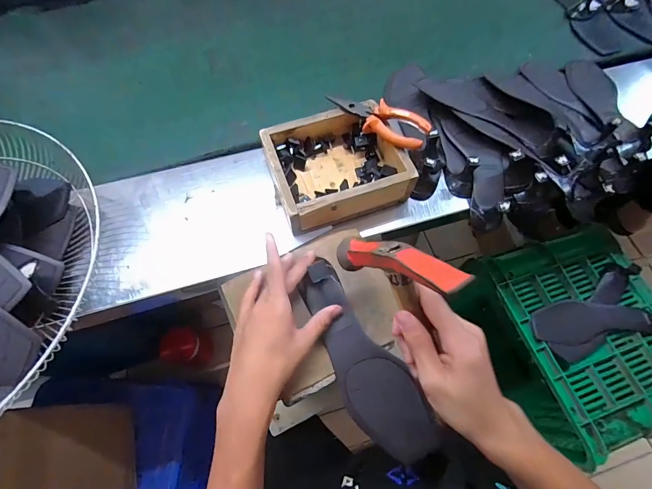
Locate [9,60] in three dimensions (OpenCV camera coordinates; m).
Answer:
(-0.681, -0.396, 0.714)

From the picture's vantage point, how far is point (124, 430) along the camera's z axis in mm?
778

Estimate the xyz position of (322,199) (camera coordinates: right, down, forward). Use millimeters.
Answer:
(-5, -57, 422)

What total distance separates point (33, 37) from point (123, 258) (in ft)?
2.184

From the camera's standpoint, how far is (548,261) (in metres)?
0.685

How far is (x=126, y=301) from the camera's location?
0.438 m

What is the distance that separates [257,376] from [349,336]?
115mm

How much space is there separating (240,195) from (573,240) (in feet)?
2.234

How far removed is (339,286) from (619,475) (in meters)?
1.258

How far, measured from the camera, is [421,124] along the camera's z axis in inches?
17.72

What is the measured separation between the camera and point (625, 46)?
0.642m

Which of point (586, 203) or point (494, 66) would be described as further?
point (494, 66)

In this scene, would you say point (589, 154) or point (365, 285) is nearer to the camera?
point (365, 285)

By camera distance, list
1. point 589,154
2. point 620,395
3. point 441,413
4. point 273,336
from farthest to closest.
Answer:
point 620,395
point 589,154
point 273,336
point 441,413

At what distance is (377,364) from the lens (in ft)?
1.237

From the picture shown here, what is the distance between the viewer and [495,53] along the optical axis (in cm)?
63.9

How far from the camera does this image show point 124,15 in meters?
0.760

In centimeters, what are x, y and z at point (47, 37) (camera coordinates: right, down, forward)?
(-61.0, -45.3, 72.8)

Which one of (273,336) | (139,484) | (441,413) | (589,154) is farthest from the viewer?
(139,484)

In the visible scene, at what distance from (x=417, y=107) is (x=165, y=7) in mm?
669

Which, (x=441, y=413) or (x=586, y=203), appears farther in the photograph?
(x=586, y=203)

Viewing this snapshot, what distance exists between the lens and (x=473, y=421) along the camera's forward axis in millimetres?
273

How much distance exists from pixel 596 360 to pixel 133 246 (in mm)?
808
